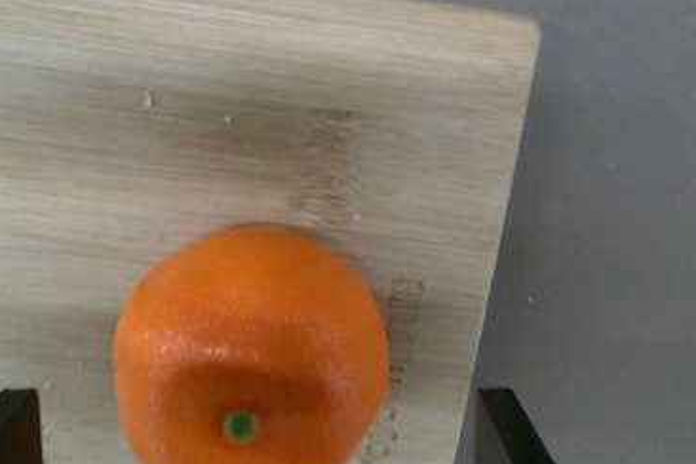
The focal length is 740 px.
Depth-wise, along the approach, the orange lies in front of the fingers by 10 millimetres.
The off-center distance of the wooden board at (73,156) from the gripper centerline is 59 millimetres left.
For the fingers to line up with the orange, the hand should shift 3 millimetres left.
To be aimed dead at the wooden board, I should move in my camera view up.
Depth-wise, along the approach, the wooden board lies in front of the fingers by 59 millimetres.
